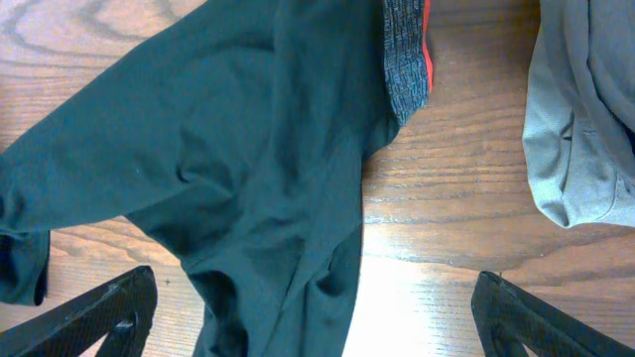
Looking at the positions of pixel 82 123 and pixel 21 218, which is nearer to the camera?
pixel 82 123

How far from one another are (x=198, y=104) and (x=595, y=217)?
0.984 ft

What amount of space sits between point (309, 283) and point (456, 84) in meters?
0.192

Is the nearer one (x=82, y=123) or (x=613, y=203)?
(x=613, y=203)

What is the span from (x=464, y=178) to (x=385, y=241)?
7.6 cm

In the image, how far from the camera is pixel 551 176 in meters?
0.199

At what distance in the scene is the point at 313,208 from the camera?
0.257m

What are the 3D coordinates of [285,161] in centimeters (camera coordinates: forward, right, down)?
(25.4, -2.3, -1.2)

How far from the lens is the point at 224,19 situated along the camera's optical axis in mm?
274

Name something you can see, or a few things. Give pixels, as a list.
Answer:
- shorts [585, 118]

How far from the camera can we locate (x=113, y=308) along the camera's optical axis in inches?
2.97

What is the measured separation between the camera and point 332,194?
24.8cm

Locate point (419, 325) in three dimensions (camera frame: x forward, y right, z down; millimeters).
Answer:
(248, 81, 115)

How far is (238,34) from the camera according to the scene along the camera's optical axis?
27.0 cm

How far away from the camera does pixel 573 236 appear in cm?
21.7

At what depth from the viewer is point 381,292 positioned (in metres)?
0.255

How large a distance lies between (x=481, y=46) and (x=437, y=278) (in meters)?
0.173

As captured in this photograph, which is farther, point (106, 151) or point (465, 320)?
point (106, 151)
